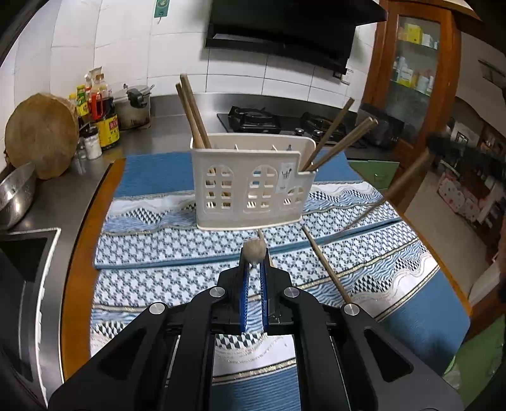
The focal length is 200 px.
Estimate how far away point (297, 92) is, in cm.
107.4
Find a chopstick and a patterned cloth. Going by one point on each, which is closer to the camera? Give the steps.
Chopstick: at (253, 250), depth ~ 10.8 cm
Patterned cloth: at (176, 244), depth ~ 28.0 cm
Depths: 10.8 < 28.0
Closer to the camera: chopstick
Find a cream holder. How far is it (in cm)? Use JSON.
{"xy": [249, 186], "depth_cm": 27.6}
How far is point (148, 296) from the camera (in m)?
0.211
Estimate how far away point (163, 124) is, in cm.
78.9
